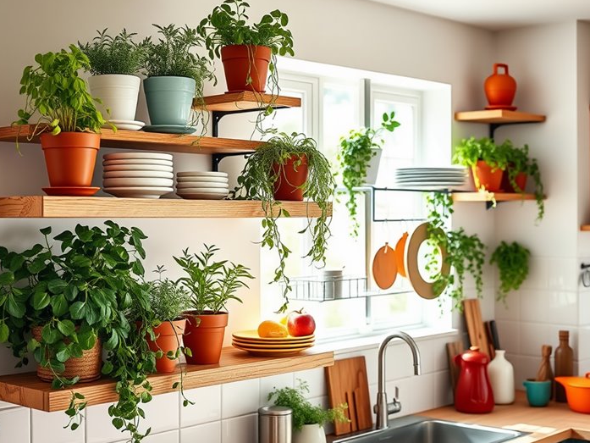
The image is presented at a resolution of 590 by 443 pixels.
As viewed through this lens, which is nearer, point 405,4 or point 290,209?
point 290,209

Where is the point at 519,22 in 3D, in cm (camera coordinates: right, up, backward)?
(100, 89, -414)

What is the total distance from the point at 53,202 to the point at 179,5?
39.3 inches

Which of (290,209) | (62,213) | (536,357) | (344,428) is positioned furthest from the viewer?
(536,357)

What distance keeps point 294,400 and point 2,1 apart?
161cm

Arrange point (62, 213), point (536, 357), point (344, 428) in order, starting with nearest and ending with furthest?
1. point (62, 213)
2. point (344, 428)
3. point (536, 357)

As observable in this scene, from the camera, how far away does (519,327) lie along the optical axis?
4.30 metres

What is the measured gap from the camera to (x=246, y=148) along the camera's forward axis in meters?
2.84

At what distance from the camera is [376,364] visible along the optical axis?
12.2 ft

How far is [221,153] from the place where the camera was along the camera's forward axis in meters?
3.08

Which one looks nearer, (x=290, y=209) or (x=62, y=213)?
(x=62, y=213)

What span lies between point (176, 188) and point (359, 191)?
110 cm

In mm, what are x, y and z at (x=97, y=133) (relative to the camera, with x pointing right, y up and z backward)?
(-504, 225, -2380)

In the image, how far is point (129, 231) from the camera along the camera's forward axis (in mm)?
2685

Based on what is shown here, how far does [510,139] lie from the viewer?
432 centimetres

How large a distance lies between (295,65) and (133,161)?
3.69 ft

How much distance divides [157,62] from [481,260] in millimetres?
2013

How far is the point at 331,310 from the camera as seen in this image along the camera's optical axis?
376cm

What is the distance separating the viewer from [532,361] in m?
4.25

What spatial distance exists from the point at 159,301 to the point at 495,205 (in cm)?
200

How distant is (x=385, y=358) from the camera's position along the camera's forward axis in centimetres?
376

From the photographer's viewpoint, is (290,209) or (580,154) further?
(580,154)

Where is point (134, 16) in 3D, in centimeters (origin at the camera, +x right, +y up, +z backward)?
(-49, 63, -286)
